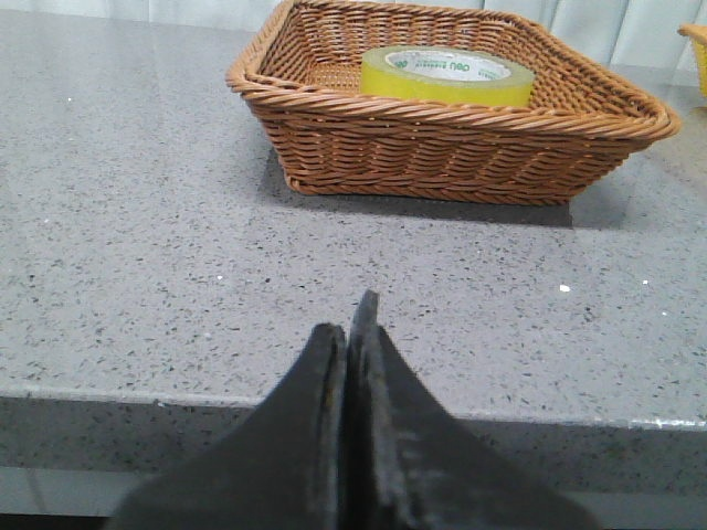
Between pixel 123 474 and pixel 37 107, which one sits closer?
pixel 123 474

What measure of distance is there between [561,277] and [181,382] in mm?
180

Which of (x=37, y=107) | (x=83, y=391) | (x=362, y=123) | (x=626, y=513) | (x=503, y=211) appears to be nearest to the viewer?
(x=83, y=391)

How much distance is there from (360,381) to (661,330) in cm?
18.8

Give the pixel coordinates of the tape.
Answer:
(447, 75)

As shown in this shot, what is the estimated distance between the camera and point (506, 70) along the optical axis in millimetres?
358

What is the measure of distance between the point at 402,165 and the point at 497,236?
0.212ft

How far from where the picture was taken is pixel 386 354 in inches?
3.99

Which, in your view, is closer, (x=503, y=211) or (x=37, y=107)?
(x=503, y=211)

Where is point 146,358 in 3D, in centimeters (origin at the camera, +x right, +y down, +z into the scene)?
(-7.4, 4.2, 19.5)

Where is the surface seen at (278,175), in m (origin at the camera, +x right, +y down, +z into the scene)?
(-0.047, -0.041, 0.339)

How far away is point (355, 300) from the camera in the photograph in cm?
23.3

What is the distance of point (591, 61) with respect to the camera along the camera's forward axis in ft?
1.288

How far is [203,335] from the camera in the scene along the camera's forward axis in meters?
0.207

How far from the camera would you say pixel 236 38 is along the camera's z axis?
2.236 ft

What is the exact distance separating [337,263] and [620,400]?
0.424 feet

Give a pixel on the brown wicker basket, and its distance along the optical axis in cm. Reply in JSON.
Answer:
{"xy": [442, 137], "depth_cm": 27.3}

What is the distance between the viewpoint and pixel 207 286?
234mm

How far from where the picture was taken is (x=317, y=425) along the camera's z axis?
0.076m
